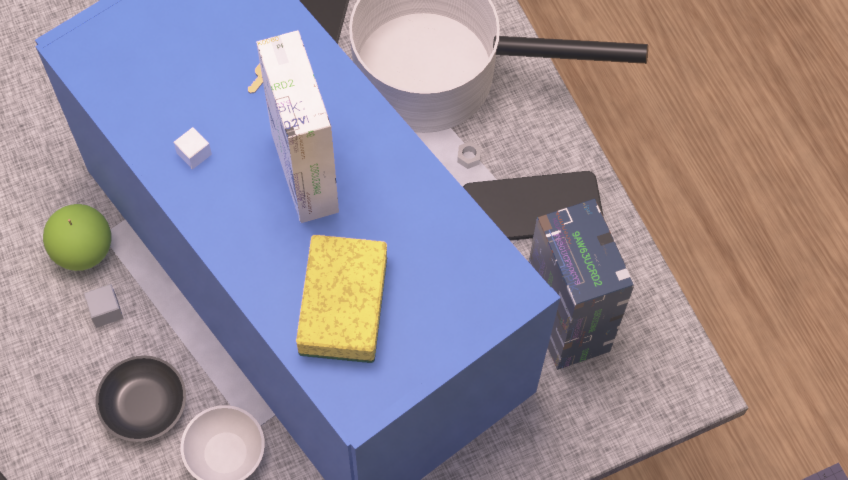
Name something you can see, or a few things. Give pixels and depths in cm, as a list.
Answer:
- box (581, 281): 145.2 cm

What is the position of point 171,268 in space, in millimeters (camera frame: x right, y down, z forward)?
(-270, 31, 1594)

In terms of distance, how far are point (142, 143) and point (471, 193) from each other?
0.423m

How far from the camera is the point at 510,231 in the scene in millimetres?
1672

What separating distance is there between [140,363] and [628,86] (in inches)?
56.10

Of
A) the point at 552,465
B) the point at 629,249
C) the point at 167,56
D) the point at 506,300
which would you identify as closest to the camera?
the point at 506,300

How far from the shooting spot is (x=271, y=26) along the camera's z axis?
1477mm

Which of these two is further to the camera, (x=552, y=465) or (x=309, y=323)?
(x=552, y=465)

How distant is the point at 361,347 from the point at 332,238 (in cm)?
10.8

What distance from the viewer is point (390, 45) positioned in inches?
69.92

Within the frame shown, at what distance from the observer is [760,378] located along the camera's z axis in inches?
99.97

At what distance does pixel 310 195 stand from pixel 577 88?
1501mm

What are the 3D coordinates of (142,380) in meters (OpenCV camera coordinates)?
(-0.303, 0.151, 1.600)

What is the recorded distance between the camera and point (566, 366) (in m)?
1.615

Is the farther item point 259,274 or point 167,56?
point 167,56

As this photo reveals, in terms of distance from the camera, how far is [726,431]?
8.200 ft

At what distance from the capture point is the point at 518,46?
5.474 ft

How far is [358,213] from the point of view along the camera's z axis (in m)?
1.393
